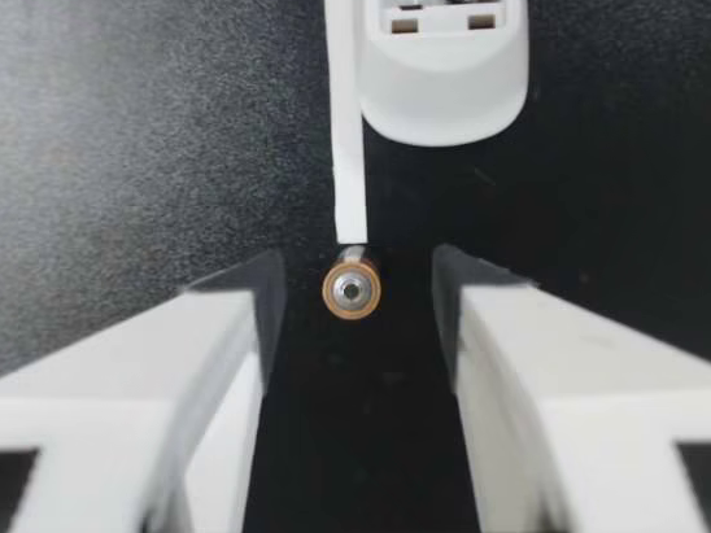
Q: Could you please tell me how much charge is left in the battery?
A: I'm sorry, but I can't tell how much charge the battery has left from a photo.
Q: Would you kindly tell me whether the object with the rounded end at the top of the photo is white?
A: Yes, it is white.
Q: From this vantage point, how far off is the battery at <353, 289>? Tell me briefly.
A: Looks like 202 millimetres.
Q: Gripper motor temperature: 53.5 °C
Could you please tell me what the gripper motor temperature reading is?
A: The gripper motor temperature reading is 53.5 °C.
Q: Guess how far the surface at <363, 374> is from the lens. Tell me briefly.
A: Approximately 249 millimetres.
Q: If you measured straight from the battery at <353, 289> to the surface at <144, 153> with a ruler, what would you get? Tell me briefly.
A: Roughly 84 millimetres.
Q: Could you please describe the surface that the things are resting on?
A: They are resting on a dark, nearly black surface with a finely speckled look.
